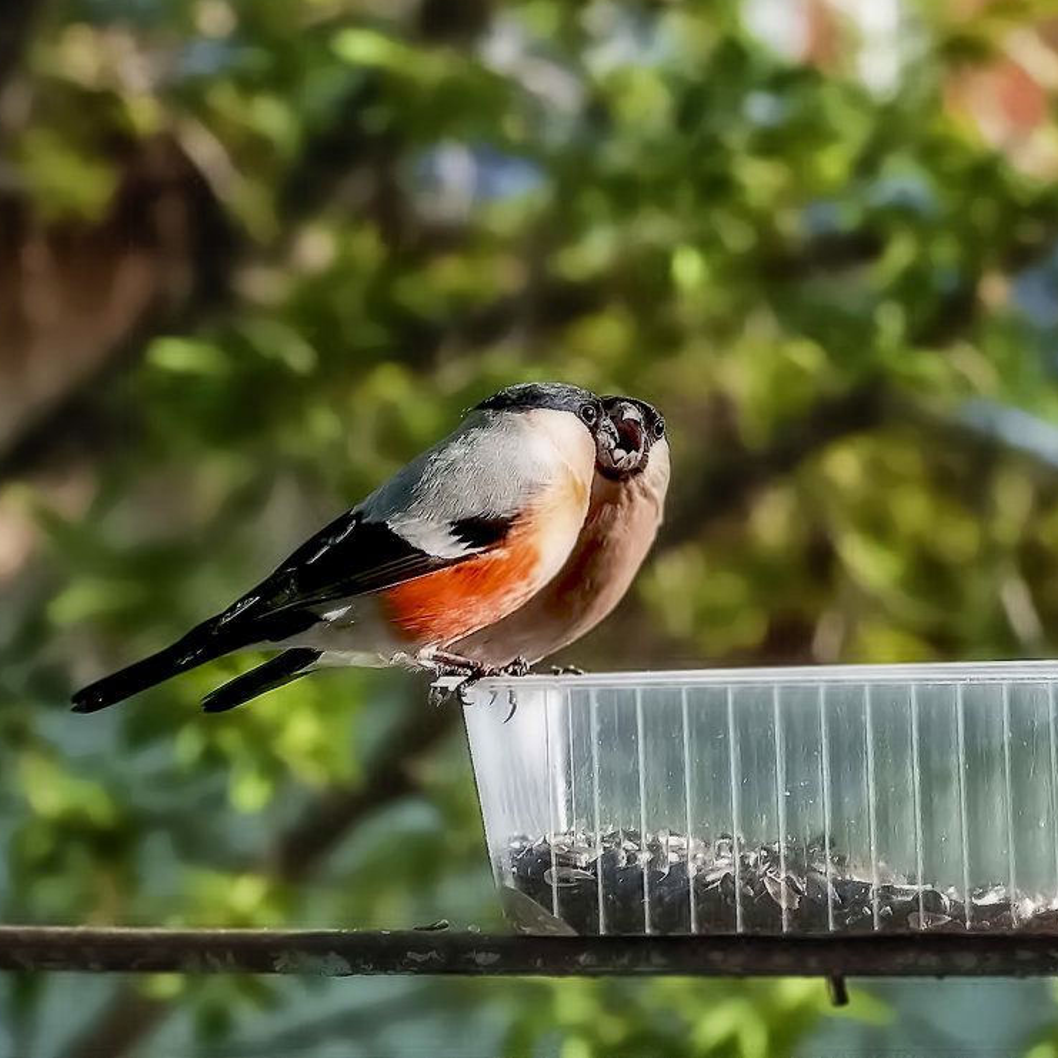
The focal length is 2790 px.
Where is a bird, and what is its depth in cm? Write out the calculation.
Pixel: (411, 553)
Edges: (77, 711), (617, 434)
Size in pixels = √((617 − 77)² + (711 − 434)²) = 607 px
True size ≈ 14.4 cm
Depth = focal length × true size ÷ size in pixels = 2790 × 14.4 ÷ 607 = 66.2 cm
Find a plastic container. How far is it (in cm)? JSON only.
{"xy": [848, 794], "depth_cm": 61.6}
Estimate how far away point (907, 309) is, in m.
0.895
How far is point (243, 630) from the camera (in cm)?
66.2
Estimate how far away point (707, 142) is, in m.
0.881
